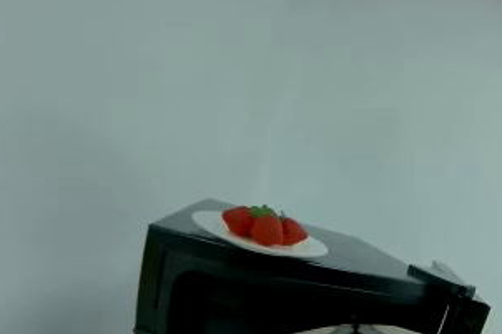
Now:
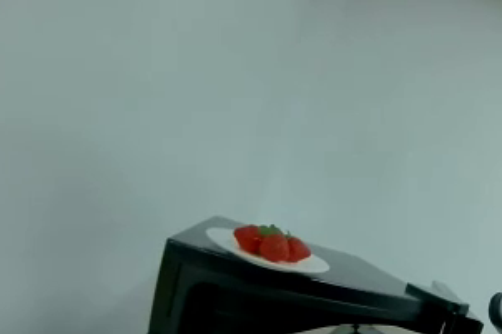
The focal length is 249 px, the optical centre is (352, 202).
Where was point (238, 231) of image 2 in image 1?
[227, 214]
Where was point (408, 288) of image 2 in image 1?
[410, 270]
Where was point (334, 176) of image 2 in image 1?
[329, 157]
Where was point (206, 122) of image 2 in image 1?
[195, 102]
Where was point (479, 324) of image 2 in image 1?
[486, 307]
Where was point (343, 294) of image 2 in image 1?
[342, 279]
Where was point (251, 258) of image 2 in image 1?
[242, 242]
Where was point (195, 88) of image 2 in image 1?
[182, 68]
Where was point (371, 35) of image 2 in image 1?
[366, 11]
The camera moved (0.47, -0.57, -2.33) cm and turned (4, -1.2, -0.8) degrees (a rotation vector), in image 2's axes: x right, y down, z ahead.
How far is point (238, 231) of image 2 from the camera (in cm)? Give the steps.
In image 1: (227, 214)
Lens distortion: too large to triangulate
Estimated depth ≈ 26.8 cm
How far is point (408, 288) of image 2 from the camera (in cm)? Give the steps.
In image 1: (410, 270)
Lens distortion: small
Without the rotation = (410, 270) rotated by (-4, 1.2, 0.8) degrees = (416, 290)
Disparity in x = 416 − 408 = 8 px, too small to triangulate
Estimated depth ≈ 37.8 cm
